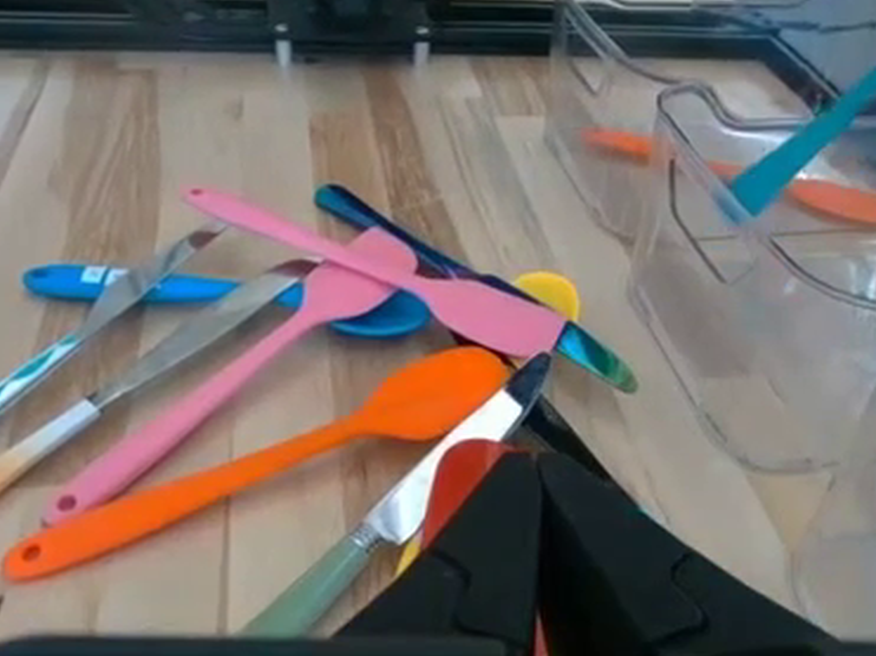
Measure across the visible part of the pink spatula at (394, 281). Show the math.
Physical size ≈ 18.7 cm
Edge pixels: (204, 212), (556, 341)
Apparent size = sqrt((556 - 204)^2 + (341 - 212)^2) = 375 px
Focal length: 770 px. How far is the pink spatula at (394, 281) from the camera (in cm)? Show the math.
Distance from the camera = focal length * physical size / apparent size = 770 * 18.7 / 375 = 38.4 cm
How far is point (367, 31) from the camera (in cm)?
59.0
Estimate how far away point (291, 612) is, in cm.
27.0
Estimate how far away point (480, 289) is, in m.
0.377
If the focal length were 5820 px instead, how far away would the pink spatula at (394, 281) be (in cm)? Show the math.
Distance from the camera = focal length * physical size / apparent size = 5820 * 18.7 / 375 = 290.2 cm
